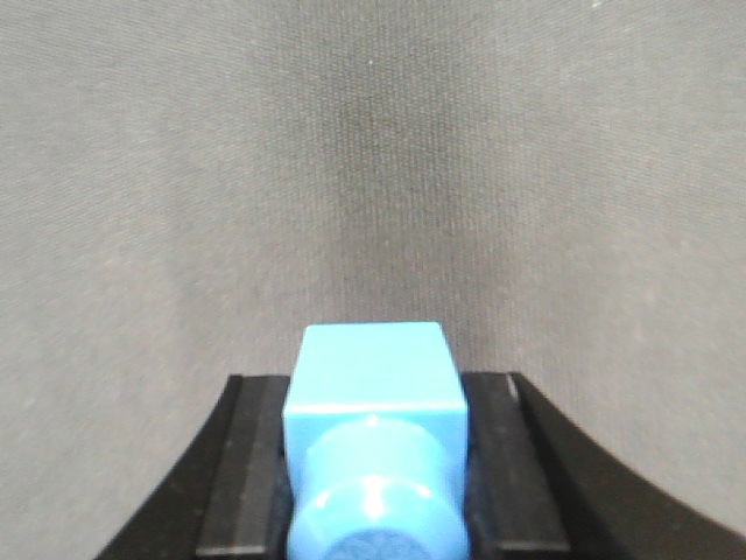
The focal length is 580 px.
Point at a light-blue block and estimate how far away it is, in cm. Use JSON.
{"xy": [377, 414], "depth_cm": 8.4}
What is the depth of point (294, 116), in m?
0.232
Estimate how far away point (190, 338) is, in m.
0.237
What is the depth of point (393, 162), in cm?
23.2
